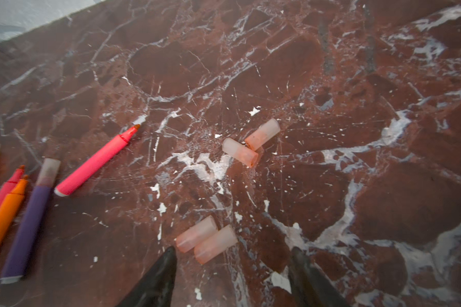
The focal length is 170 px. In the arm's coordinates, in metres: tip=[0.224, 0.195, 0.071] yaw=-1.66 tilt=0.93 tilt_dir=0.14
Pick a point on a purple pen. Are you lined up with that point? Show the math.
Purple pen: pixel (33, 213)
Spot straight below the gripper: (249, 249)
Offset right in the image ≈ -0.257 m
Offset up in the image ≈ 0.034 m
Image right, in the arm's axes = (cos(yaw), sin(yaw)) = (cos(-1.66), sin(-1.66)) = (-0.089, -0.996)
Image up, in the arm's axes = (-sin(yaw), cos(yaw)) = (0.996, -0.089)
Move = offset right × image right + offset up × image up = -0.257 × (-0.089, -0.996) + 0.034 × (0.996, -0.089) = (0.057, 0.253) m
Goal = tip + move = (0.224, 0.195) + (0.057, 0.253) = (0.281, 0.448) m
Length of the move = √(0.057² + 0.253²) = 0.259 m
Lined up (within 0.02 m)? 0.259 ≥ 0.02, so no
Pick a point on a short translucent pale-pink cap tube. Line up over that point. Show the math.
Short translucent pale-pink cap tube: pixel (222, 240)
Spot straight below the gripper: (249, 249)
Offset right in the image ≈ -0.020 m
Offset up in the image ≈ 0.006 m
Image right, in the arm's axes = (cos(yaw), sin(yaw)) = (cos(-1.66), sin(-1.66)) = (-0.089, -0.996)
Image up, in the arm's axes = (-sin(yaw), cos(yaw)) = (0.996, -0.089)
Move = offset right × image right + offset up × image up = -0.020 × (-0.089, -0.996) + 0.006 × (0.996, -0.089) = (0.008, 0.019) m
Goal = tip + move = (0.224, 0.195) + (0.008, 0.019) = (0.232, 0.214) m
Length of the move = √(0.008² + 0.019²) = 0.021 m
Lined up before the move (within 0.02 m)? 0.021 ≥ 0.02, so no
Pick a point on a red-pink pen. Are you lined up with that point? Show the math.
Red-pink pen: pixel (105, 153)
Spot straight below the gripper: (249, 249)
Offset right in the image ≈ -0.173 m
Offset up in the image ≈ 0.099 m
Image right, in the arm's axes = (cos(yaw), sin(yaw)) = (cos(-1.66), sin(-1.66)) = (-0.089, -0.996)
Image up, in the arm's axes = (-sin(yaw), cos(yaw)) = (0.996, -0.089)
Move = offset right × image right + offset up × image up = -0.173 × (-0.089, -0.996) + 0.099 × (0.996, -0.089) = (0.114, 0.163) m
Goal = tip + move = (0.224, 0.195) + (0.114, 0.163) = (0.338, 0.358) m
Length of the move = √(0.114² + 0.163²) = 0.199 m
Lined up (within 0.02 m)? 0.199 ≥ 0.02, so no
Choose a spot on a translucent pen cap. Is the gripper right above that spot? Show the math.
Translucent pen cap: pixel (47, 175)
Spot straight below the gripper: (249, 249)
Offset right in the image ≈ -0.263 m
Offset up in the image ≈ 0.081 m
Image right, in the arm's axes = (cos(yaw), sin(yaw)) = (cos(-1.66), sin(-1.66)) = (-0.089, -0.996)
Image up, in the arm's axes = (-sin(yaw), cos(yaw)) = (0.996, -0.089)
Move = offset right × image right + offset up × image up = -0.263 × (-0.089, -0.996) + 0.081 × (0.996, -0.089) = (0.104, 0.255) m
Goal = tip + move = (0.224, 0.195) + (0.104, 0.255) = (0.328, 0.450) m
Length of the move = √(0.104² + 0.255²) = 0.275 m
Lined up (within 0.02 m)? 0.275 ≥ 0.02, so no
